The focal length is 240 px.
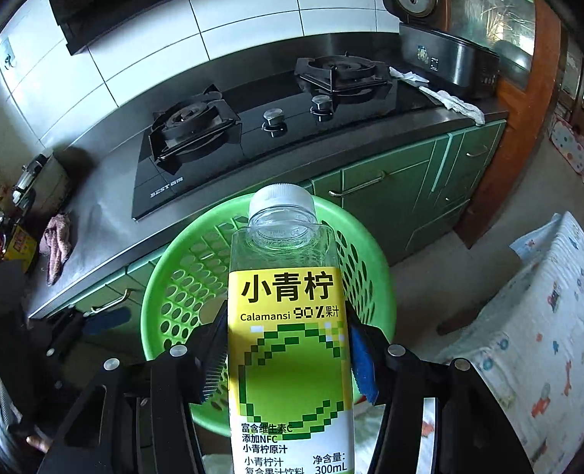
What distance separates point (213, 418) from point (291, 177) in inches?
13.03

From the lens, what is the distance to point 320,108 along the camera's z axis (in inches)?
16.70

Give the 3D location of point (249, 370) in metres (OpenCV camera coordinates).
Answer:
(-0.016, 0.052, 0.081)

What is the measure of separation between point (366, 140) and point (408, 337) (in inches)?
32.48

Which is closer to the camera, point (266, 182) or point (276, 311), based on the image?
point (276, 311)

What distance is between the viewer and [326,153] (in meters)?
0.366

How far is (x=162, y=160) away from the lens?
0.436 meters

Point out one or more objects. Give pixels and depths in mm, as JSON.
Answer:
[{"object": "basket", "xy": [378, 261], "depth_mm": 212}, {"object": "hob", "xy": [254, 127], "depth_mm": 442}, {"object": "worktop", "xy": [94, 230], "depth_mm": 369}]

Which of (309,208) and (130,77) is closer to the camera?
(309,208)

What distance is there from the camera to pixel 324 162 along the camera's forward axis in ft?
1.203

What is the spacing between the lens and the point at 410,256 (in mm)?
1025

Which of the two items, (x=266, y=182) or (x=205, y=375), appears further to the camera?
(x=266, y=182)

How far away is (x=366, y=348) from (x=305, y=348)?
24 mm

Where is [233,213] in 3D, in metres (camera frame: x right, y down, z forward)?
(-0.074, -0.030, 0.292)

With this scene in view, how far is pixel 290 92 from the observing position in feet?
1.722

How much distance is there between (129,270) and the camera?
1.183 ft

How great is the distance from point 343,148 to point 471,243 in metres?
1.052

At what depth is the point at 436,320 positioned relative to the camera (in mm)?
850
